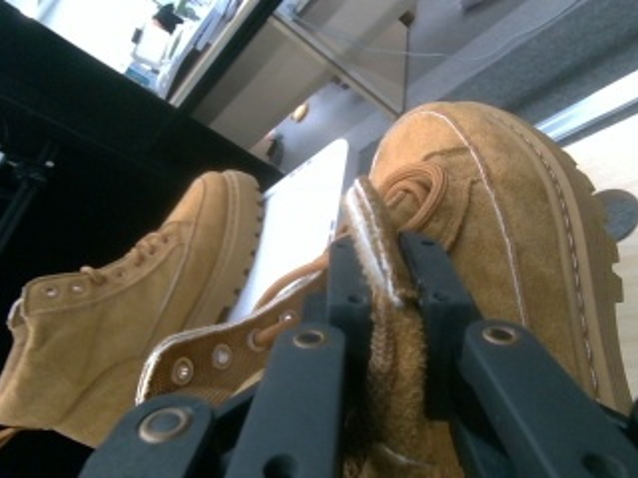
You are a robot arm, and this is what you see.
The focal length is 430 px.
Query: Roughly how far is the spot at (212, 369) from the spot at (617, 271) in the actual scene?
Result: 306 mm
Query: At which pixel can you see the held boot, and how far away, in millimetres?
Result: (509, 220), 135 mm
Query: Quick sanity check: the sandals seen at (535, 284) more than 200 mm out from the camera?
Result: sandals not found
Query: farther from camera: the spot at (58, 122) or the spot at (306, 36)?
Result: the spot at (306, 36)
